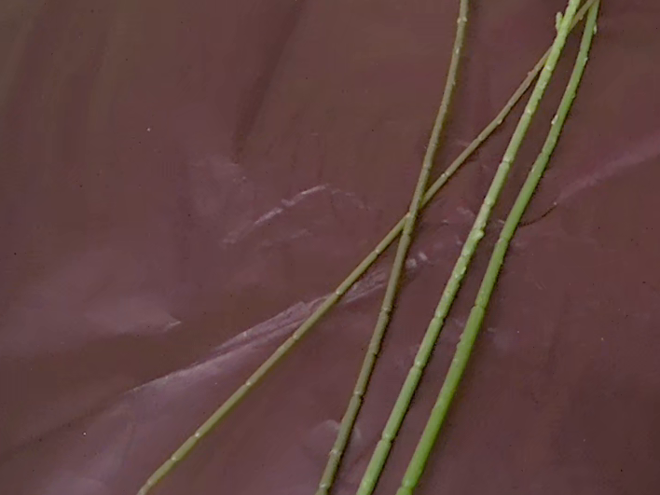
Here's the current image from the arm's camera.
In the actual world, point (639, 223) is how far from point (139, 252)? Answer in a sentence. distance from point (639, 223) to point (139, 252) is roughly 0.23 metres
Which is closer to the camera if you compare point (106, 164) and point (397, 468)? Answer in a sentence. Of point (106, 164) and point (397, 468), the one in front from the camera's view is point (397, 468).
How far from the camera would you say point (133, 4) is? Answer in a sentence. The camera is separated from point (133, 4) by 0.44 metres.
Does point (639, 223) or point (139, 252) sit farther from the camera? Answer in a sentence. Seen from the camera, of point (639, 223) and point (139, 252) the further one is point (139, 252).
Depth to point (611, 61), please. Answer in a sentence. Point (611, 61) is at a depth of 0.31 metres.
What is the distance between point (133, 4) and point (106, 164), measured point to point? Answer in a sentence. The distance from point (133, 4) to point (106, 164) is 0.11 metres.
